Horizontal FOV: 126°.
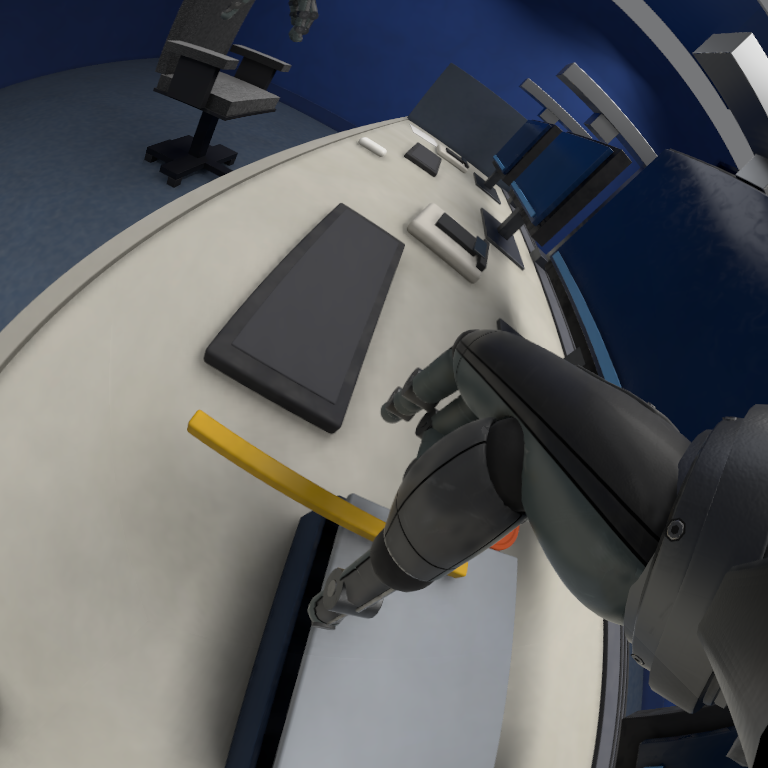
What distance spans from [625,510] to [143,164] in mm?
2338

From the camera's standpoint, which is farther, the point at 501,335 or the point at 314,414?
the point at 314,414

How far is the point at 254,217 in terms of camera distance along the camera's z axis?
461 millimetres

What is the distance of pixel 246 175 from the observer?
49.9 centimetres

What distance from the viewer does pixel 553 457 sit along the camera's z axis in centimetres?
6.8

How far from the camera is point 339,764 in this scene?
108 mm

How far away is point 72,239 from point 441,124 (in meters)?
2.343

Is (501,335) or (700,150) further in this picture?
(700,150)

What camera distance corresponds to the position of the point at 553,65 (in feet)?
7.560

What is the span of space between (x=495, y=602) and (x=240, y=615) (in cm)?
19.5

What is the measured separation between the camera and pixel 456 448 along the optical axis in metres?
0.090

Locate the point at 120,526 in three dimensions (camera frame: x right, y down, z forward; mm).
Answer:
(-194, 105, 192)

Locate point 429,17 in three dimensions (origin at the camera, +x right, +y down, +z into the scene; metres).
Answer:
(0.479, -3.854, 2.199)

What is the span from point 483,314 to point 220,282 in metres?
0.525

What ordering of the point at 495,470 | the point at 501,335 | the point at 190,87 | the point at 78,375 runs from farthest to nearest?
the point at 190,87 → the point at 78,375 → the point at 501,335 → the point at 495,470

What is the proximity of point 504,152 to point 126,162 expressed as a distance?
7.258 ft

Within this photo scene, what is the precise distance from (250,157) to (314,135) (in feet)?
4.290

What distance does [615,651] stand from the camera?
1.247 ft

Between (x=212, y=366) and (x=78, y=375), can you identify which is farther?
(x=212, y=366)

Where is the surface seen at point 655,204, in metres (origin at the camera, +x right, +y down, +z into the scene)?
(0.510, -0.337, 0.456)

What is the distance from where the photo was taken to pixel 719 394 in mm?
258

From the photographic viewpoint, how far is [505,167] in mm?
1482

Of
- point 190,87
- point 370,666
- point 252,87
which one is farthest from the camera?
point 252,87
